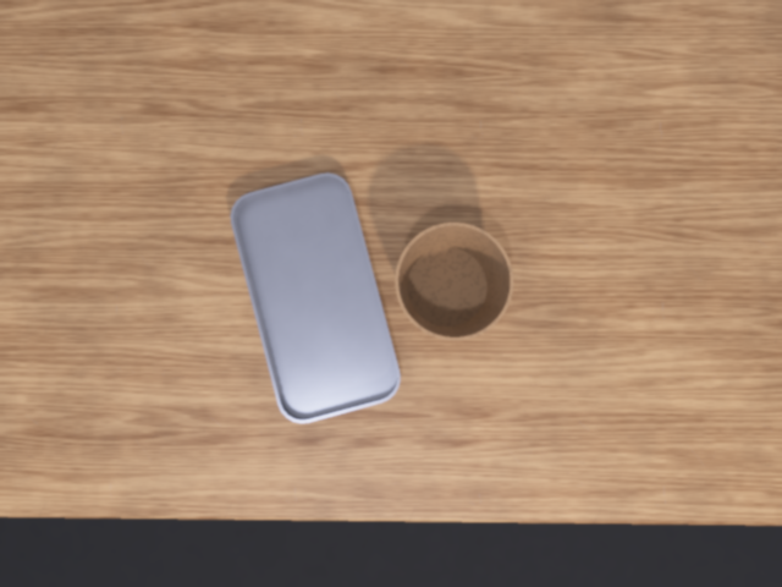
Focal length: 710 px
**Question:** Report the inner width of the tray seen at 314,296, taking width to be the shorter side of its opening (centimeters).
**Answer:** 9.7

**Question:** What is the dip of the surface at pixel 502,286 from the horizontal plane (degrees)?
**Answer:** 84

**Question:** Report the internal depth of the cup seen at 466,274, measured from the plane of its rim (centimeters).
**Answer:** 6.6

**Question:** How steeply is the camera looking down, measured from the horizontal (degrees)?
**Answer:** 87

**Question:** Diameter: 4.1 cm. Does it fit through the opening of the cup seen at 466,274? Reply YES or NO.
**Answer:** YES

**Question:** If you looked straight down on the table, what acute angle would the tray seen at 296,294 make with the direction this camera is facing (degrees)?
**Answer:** 15

